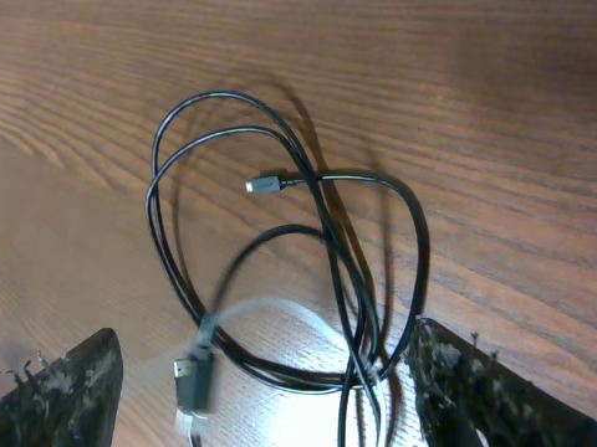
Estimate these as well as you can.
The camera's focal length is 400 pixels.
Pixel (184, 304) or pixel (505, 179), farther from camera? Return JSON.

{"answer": "pixel (184, 304)"}

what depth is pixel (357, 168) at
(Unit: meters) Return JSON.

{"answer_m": 0.247}

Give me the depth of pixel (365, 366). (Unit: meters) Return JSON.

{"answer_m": 0.239}

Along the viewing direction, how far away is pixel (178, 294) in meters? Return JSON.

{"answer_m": 0.303}

